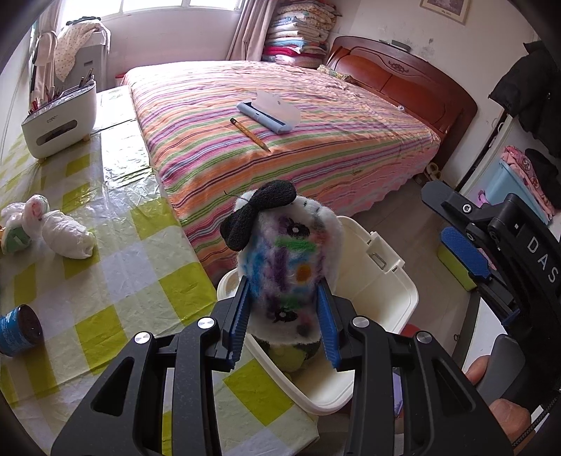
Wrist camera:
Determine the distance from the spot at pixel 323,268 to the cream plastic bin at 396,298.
8.8 in
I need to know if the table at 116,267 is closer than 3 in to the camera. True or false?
False
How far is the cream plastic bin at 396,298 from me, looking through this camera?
10.5 in
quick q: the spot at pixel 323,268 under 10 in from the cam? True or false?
True
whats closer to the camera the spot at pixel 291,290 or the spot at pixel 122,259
The spot at pixel 291,290
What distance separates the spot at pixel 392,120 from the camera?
38.0 in
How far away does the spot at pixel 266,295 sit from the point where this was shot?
4.3 in
